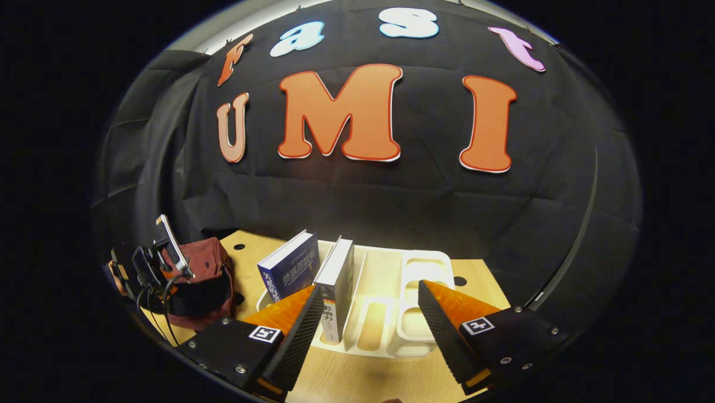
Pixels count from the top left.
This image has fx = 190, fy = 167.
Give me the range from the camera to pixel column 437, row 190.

46.5cm

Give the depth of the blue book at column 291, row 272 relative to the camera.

29.7cm

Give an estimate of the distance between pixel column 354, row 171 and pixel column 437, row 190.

22.7cm

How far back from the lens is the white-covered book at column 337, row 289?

24.0cm

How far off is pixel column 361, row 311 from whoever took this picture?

38.7cm

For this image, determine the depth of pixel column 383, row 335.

31.3cm

